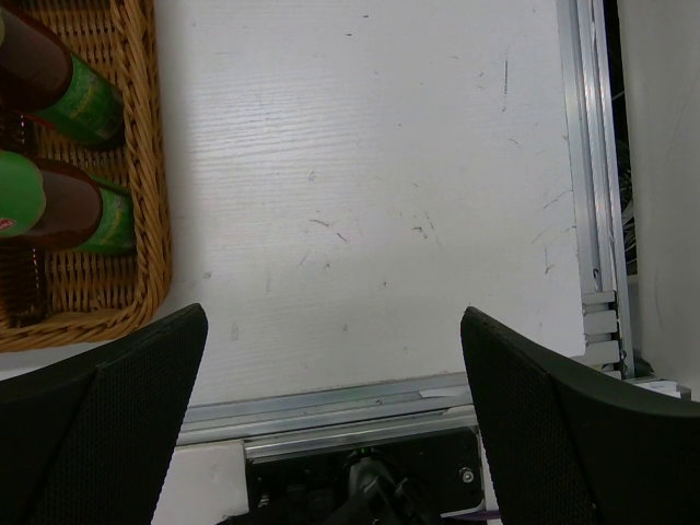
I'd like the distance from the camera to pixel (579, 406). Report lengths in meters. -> 0.073 m
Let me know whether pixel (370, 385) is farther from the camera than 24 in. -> no
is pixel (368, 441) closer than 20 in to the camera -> yes
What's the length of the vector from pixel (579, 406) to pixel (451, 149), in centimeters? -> 32.7 cm
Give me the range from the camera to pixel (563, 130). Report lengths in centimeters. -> 38.2 cm
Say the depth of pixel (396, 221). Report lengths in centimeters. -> 36.7 cm
